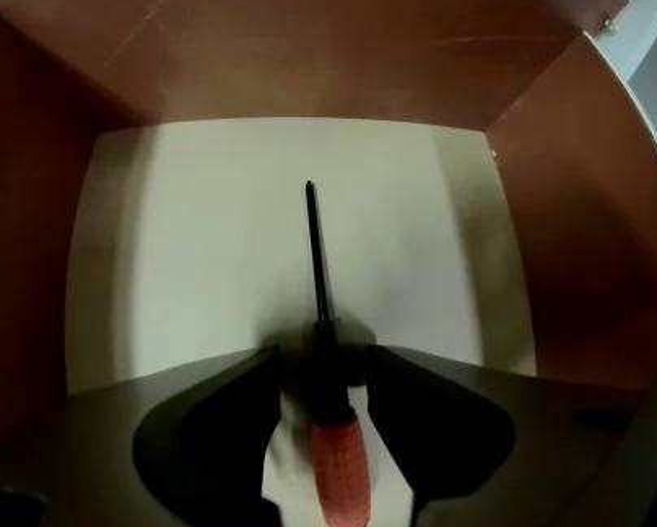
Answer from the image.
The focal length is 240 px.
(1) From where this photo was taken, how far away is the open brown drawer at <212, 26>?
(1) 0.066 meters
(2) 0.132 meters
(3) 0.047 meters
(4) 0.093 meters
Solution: (1) 0.066 meters
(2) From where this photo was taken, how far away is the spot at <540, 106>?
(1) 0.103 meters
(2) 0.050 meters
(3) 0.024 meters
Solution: (1) 0.103 meters
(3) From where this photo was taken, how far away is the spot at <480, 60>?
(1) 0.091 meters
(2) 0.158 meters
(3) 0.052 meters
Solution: (1) 0.091 meters
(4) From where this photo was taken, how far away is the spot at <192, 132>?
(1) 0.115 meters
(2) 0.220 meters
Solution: (1) 0.115 meters
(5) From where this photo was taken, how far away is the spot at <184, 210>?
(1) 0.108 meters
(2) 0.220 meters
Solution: (1) 0.108 meters
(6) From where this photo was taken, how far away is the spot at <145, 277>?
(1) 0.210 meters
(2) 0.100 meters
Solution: (2) 0.100 meters
